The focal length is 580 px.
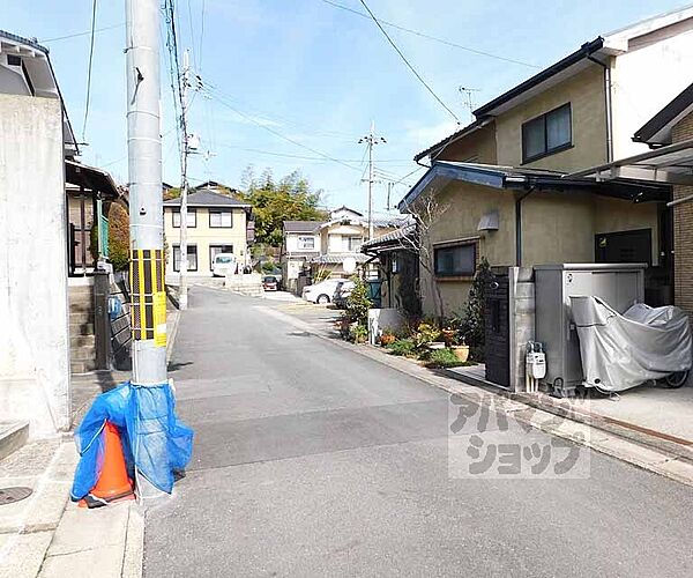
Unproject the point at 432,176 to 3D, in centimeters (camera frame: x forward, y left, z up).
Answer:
(1368, -202, 265)

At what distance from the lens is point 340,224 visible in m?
45.8

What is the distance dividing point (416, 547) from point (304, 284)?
114 ft

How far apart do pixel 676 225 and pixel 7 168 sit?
927cm

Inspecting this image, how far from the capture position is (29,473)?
5.28 metres

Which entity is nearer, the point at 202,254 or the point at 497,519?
the point at 497,519

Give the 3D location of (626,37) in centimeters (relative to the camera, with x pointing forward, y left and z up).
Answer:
(1101, -530, 475)

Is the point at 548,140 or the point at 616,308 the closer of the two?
the point at 616,308

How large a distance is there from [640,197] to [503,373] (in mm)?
4646

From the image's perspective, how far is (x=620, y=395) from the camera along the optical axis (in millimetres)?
7789

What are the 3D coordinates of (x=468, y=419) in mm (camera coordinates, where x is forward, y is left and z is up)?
(7020, -1470, -1567)

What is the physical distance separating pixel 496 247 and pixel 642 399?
16.7ft

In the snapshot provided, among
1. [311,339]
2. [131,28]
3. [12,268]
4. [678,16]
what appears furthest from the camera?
[311,339]

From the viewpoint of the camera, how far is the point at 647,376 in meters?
7.85

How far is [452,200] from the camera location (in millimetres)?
13836

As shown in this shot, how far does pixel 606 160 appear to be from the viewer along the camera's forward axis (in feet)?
37.1

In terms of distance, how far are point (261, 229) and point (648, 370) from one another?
5157cm

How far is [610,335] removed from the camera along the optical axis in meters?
7.55

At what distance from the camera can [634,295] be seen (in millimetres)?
8492

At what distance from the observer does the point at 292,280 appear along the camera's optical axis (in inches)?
1650

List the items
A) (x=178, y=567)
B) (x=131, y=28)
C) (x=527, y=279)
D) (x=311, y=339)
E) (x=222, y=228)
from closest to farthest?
(x=178, y=567) < (x=131, y=28) < (x=527, y=279) < (x=311, y=339) < (x=222, y=228)

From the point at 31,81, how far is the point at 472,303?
9731 millimetres

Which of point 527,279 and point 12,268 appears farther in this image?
point 527,279
